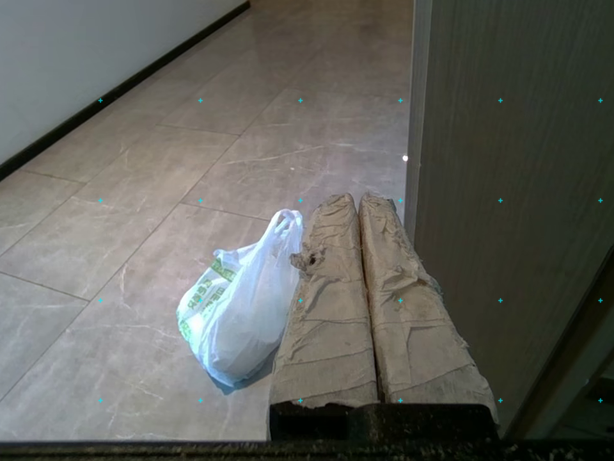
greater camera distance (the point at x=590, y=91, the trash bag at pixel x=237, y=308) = the trash bag at pixel x=237, y=308
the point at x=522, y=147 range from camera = 34.3 cm
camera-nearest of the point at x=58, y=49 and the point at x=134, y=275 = the point at x=134, y=275
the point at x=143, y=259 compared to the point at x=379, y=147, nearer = the point at x=143, y=259
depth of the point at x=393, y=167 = 133.6 cm
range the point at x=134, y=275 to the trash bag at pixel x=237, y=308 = 47.3 cm
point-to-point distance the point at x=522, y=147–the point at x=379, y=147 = 111.2 cm
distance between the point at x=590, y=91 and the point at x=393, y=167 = 104.8 cm
